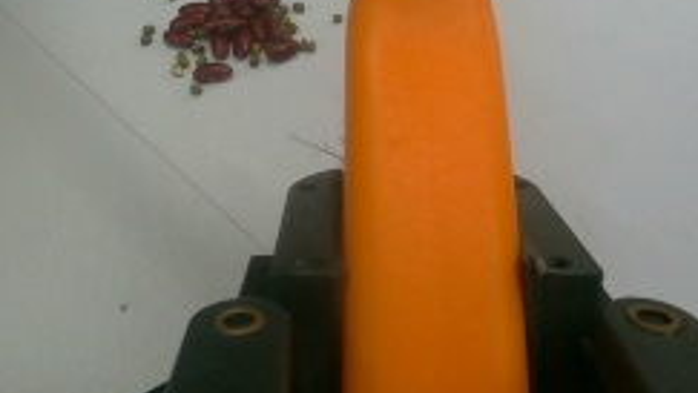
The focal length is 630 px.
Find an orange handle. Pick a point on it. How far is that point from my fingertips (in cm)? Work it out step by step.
Where the fingertips would meet: pixel (401, 222), depth ~ 11.2 cm
Orange handle: pixel (435, 337), depth ~ 7.6 cm
Ahead = object depth - fingertip depth = 7.6 - 11.2 = -3.6 cm
Right of the fingertips ~ 0.1 cm
Down from the fingertips ~ 1.2 cm
Distance = sqrt(ahead**2 + right**2 + down**2) = sqrt((-3.6)**2 + 0.1**2 + 1.2**2) = 3.8 cm
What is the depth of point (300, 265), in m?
0.08
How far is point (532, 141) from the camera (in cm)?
24.7
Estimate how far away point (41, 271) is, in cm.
21.8
